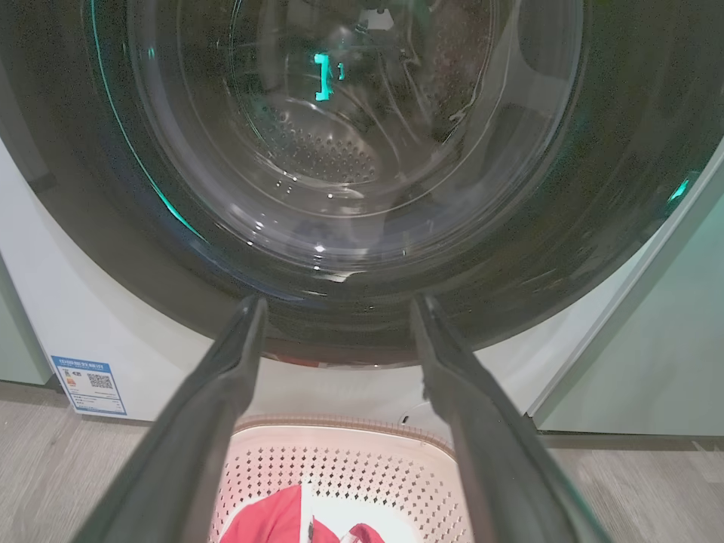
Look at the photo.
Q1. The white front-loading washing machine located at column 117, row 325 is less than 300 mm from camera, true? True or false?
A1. False

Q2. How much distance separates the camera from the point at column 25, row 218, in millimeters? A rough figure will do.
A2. 303

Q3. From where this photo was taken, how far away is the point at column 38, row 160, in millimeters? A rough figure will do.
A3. 246

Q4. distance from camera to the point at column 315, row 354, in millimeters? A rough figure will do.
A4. 350

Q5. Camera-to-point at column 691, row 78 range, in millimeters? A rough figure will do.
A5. 222

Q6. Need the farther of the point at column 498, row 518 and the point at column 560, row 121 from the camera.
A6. point at column 560, row 121

